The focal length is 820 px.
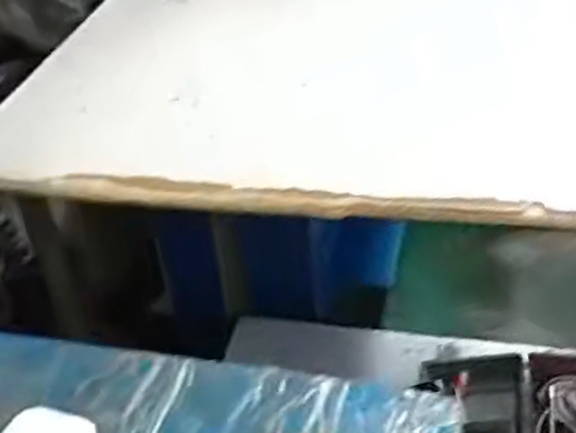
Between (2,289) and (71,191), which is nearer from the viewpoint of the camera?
(71,191)

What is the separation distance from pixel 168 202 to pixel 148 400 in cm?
27.8

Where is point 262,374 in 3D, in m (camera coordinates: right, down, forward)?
(-0.015, 0.088, 0.452)

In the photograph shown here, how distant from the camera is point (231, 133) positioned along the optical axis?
82.3cm

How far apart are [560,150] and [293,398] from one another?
43.5 cm

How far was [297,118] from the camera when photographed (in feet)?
2.739

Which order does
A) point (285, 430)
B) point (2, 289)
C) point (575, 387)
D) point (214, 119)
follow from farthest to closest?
point (2, 289) → point (575, 387) → point (214, 119) → point (285, 430)

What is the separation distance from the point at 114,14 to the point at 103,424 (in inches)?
28.91

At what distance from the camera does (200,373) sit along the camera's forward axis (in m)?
0.457

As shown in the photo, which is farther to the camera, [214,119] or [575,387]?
[575,387]

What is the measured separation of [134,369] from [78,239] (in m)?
1.287

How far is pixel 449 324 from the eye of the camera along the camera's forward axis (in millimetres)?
1746

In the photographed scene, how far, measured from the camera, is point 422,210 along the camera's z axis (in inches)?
25.87

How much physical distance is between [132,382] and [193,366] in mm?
36

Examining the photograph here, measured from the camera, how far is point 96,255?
172.0cm

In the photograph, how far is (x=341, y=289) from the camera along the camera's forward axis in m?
1.533

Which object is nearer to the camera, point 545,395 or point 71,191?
point 71,191

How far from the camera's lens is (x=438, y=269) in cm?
174.3

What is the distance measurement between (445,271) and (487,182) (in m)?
1.000

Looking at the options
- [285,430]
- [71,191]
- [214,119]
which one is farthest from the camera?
[214,119]

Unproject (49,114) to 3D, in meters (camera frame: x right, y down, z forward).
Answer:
(-0.241, -0.103, 0.825)

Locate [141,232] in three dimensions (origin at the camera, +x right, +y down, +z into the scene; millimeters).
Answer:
(-296, 32, 1643)

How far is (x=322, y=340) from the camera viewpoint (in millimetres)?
1491
